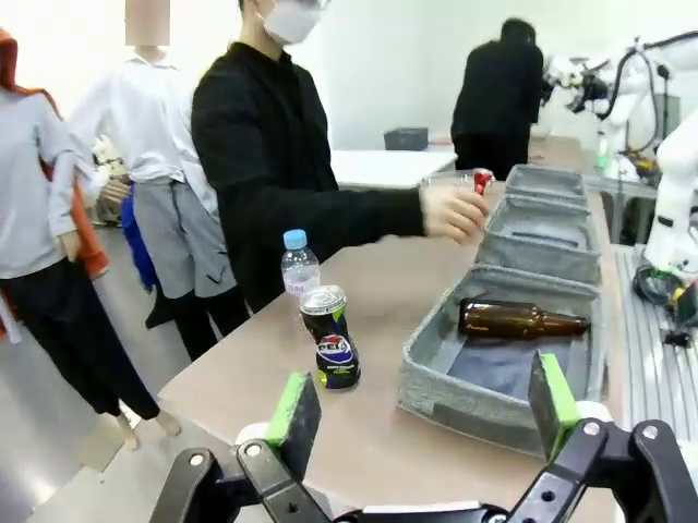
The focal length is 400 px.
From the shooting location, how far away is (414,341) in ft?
1.477

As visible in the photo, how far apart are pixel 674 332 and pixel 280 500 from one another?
3.078ft

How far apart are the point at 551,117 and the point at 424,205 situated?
2857 mm

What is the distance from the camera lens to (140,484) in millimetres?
1191

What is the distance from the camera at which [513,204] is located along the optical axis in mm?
862

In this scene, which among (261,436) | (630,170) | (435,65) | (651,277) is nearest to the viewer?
(261,436)

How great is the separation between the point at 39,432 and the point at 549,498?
207.4 centimetres

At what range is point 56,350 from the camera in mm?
1084

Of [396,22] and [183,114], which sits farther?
[396,22]

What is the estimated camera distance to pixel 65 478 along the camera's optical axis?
3.811ft

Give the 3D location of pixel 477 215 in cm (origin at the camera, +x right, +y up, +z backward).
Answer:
(18.7, 7.7, -55.6)

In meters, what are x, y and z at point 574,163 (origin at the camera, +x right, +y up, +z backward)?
(1.182, 0.546, -1.798)

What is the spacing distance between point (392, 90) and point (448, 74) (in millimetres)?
772

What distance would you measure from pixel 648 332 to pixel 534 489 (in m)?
0.863

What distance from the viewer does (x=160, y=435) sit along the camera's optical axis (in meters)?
1.421

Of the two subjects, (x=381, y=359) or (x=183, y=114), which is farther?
(x=183, y=114)

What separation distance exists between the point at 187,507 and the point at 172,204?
1.301 m

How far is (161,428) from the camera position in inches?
57.05

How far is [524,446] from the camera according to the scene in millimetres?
368

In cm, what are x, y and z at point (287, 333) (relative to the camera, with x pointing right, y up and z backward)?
(-9.7, -10.3, -60.6)

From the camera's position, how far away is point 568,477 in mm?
66

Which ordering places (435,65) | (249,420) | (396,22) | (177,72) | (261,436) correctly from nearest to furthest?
1. (261,436)
2. (249,420)
3. (177,72)
4. (396,22)
5. (435,65)

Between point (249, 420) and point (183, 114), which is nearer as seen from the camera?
point (249, 420)
